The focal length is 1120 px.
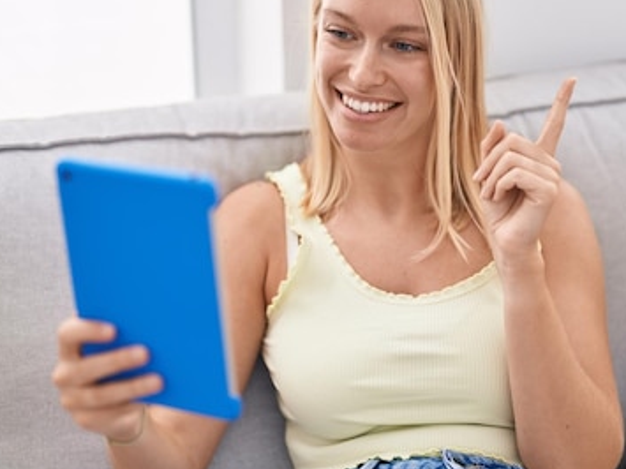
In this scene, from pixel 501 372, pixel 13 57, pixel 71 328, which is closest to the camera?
pixel 71 328

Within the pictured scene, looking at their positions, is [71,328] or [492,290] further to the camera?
[492,290]

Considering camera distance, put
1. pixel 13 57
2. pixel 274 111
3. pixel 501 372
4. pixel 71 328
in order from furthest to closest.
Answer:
pixel 13 57
pixel 274 111
pixel 501 372
pixel 71 328

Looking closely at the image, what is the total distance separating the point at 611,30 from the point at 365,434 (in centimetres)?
87

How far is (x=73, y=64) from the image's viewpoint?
180cm

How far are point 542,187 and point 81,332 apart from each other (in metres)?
0.51

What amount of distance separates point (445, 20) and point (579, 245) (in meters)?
0.31

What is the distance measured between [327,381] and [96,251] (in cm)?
47

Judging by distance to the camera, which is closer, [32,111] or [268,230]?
[268,230]

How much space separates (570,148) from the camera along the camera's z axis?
1.49 metres

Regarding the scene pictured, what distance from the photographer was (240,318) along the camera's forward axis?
1297 millimetres

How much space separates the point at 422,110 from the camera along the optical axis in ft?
4.22

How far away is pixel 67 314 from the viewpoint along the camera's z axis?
1.31 m

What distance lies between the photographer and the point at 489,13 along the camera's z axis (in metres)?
1.75

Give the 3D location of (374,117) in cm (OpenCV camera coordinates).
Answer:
(7, -13, 126)

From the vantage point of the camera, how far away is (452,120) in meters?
1.33

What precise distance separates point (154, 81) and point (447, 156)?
694 millimetres

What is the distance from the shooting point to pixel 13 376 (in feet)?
4.20

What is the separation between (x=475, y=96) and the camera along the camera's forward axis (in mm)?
1321

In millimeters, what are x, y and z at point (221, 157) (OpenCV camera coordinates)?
(-116, -97, 1422)

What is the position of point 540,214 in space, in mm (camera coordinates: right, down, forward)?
(235, -21, 1156)

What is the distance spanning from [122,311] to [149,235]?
3.0 inches
